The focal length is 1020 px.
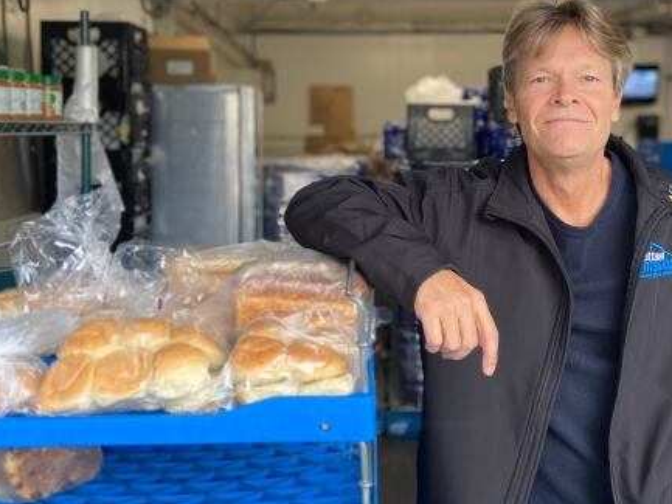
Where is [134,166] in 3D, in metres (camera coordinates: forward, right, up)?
(5.07, -0.99, 0.42)

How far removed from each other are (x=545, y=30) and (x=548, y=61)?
0.05 metres

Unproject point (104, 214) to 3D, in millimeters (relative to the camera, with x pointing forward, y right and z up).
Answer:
(2166, -485, 79)

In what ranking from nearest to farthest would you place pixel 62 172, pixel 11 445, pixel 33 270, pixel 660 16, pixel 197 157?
1. pixel 11 445
2. pixel 33 270
3. pixel 62 172
4. pixel 197 157
5. pixel 660 16

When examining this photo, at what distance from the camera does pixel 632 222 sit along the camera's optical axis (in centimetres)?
161

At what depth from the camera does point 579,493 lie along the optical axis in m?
1.57

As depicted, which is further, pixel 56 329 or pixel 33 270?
pixel 33 270

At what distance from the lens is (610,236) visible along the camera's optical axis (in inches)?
63.2

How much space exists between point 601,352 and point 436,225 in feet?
1.06

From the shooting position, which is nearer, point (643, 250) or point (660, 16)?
point (643, 250)

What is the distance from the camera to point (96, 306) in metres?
1.70

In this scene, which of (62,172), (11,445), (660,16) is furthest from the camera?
(660,16)

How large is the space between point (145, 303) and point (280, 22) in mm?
10720

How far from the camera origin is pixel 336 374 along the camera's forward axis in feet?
4.52

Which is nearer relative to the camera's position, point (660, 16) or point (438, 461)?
point (438, 461)

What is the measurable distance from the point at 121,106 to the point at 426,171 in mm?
3400

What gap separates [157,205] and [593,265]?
4.56 metres

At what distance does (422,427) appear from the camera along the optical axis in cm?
169

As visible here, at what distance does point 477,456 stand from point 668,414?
30 cm

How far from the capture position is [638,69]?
11723 mm

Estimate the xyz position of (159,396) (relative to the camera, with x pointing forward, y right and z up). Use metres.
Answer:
(1.35, -0.23, -0.19)

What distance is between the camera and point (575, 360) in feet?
5.17

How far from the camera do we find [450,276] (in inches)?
55.1
